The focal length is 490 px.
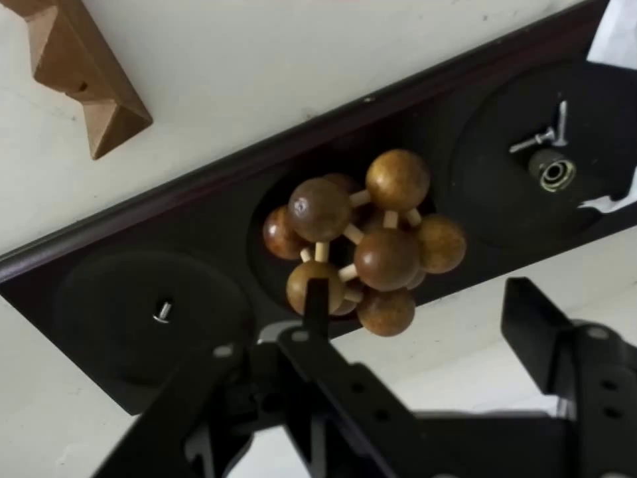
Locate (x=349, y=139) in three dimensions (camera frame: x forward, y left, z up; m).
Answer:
(0.195, -0.012, 0.040)

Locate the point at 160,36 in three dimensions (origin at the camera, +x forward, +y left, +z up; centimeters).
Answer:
(17.6, 5.6, 7.2)

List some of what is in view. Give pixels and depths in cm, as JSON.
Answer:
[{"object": "wooden balls", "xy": [386, 259], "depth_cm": 16.8}, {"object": "white windowsill", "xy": [221, 72], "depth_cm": 18.5}, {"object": "dark rectangular board", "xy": [169, 219], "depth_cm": 20.6}]

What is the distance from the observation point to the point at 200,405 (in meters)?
0.10

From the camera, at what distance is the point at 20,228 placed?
21.2cm

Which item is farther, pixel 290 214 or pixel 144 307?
pixel 144 307

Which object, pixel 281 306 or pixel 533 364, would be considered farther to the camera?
pixel 281 306

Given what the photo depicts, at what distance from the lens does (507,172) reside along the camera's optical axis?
213 millimetres

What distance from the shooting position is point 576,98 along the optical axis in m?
0.20

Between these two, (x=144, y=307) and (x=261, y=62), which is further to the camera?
(x=144, y=307)

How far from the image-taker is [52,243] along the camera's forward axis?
0.687 feet

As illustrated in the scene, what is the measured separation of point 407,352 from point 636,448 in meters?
0.20

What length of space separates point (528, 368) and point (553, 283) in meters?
0.13

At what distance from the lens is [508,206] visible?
0.22 m

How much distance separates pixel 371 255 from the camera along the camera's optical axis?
0.555 feet

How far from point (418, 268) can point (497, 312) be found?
0.375 ft

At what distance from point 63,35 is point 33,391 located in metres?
0.20

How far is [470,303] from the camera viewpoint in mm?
260
